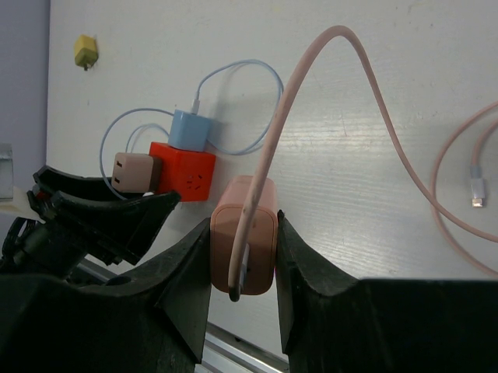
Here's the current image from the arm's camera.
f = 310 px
Operator: If the image were flipped top to bottom before planning, on which side, right or left, would the yellow charger plug appear?
A. left
B. right
Robot: A. left
Operator: For an observer opposite the camera and looking at it, does the pink charger located at column 257, row 276 appear to the left of the yellow charger plug?
A. yes
B. no
Robot: A. yes
